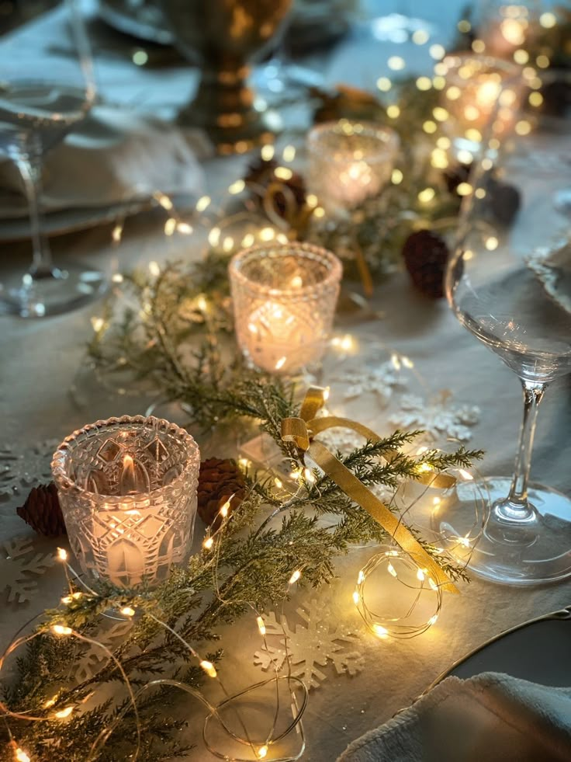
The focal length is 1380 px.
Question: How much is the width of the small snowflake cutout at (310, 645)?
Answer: My estimate is 42 mm.

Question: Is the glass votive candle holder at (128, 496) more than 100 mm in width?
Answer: No

